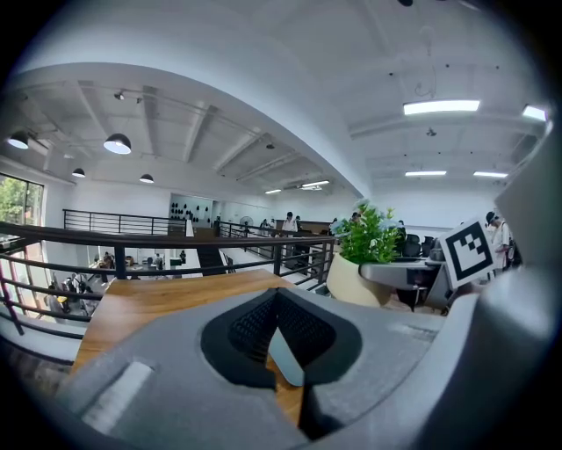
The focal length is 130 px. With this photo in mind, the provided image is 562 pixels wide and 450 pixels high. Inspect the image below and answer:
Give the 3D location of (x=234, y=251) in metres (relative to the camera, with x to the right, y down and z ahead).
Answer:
(-1.768, 1.141, 5.098)

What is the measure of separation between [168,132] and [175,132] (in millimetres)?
274

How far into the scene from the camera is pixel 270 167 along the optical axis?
5287mm

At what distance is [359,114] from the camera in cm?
218.2

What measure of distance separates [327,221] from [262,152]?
4075 millimetres

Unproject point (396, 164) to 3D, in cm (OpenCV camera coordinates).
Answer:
(397.3, -198.6, 342.2)

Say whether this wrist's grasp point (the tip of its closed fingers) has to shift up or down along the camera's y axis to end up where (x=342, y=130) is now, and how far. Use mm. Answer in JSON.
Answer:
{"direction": "up", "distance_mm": 2063}

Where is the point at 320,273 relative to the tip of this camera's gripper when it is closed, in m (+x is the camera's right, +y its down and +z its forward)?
(0.728, 0.839, 2.093)

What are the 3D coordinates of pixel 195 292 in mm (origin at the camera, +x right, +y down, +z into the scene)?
(-438, 361, 582)

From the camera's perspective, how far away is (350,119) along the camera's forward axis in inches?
93.46

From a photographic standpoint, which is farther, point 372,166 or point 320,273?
point 372,166

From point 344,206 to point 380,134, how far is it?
343.3 centimetres

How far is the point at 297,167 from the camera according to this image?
5279 mm

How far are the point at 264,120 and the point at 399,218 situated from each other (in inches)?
218.34

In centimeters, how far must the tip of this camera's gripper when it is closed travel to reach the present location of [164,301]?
68.8

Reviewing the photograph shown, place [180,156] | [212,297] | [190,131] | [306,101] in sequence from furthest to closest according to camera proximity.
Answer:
[180,156] > [190,131] > [306,101] > [212,297]

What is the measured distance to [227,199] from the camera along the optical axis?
687.8 centimetres

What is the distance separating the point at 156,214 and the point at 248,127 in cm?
550.3

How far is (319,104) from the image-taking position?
174.9 centimetres

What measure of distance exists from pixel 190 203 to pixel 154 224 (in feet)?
6.45

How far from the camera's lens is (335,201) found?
5.83m

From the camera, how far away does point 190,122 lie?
2.93 metres

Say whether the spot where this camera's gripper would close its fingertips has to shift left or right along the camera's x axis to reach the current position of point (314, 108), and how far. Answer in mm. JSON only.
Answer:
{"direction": "right", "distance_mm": 550}

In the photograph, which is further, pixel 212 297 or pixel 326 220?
pixel 326 220

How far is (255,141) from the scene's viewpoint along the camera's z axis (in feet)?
12.26

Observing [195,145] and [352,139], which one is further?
[195,145]

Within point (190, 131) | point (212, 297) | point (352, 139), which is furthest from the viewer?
point (190, 131)
